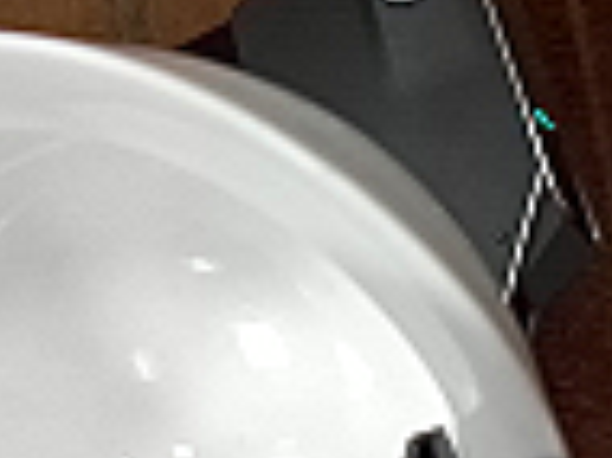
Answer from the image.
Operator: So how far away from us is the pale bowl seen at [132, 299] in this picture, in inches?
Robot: 6.4 in.
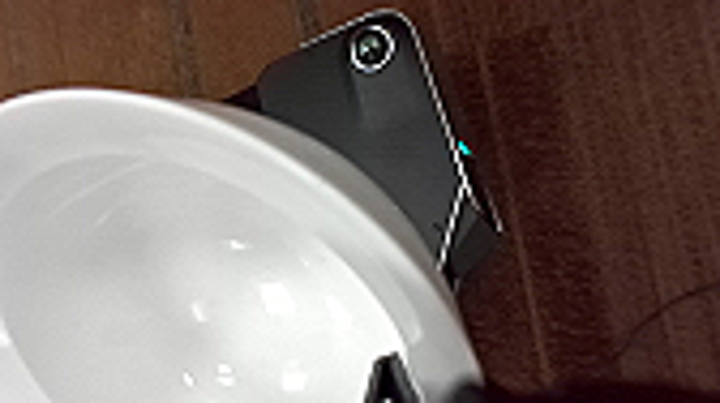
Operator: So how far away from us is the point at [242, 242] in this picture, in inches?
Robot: 5.7 in.
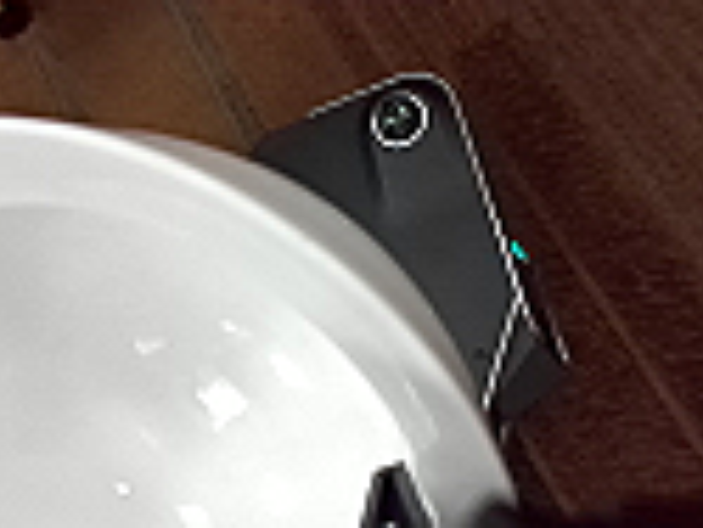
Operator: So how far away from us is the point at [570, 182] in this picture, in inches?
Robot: 26.5 in.
